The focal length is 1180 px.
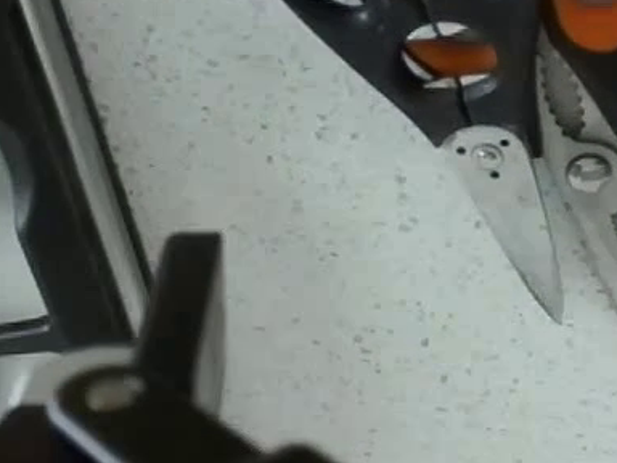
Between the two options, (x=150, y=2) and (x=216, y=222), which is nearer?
(x=150, y=2)

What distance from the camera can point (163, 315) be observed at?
0.436 ft

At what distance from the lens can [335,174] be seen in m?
0.396

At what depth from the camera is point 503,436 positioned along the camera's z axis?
466mm

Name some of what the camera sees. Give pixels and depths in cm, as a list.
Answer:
- counter [322,211]: 40.7 cm
- pivot [490,155]: 35.9 cm

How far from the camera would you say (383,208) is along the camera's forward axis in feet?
1.321

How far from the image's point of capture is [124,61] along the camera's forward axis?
0.378 metres

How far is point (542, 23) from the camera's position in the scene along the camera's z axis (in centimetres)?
34.0

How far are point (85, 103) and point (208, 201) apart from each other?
0.055m

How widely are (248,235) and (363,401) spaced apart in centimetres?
9.0

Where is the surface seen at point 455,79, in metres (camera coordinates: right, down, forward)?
(0.043, -0.045, 0.344)

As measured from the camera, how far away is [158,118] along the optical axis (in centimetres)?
39.0

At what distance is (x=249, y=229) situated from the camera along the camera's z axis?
41.6 cm

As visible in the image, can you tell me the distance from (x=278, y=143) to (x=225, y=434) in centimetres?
28.6

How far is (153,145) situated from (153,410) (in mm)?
289

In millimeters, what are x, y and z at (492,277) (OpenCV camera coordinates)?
(65, 16, 416)

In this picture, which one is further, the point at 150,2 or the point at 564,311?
the point at 564,311
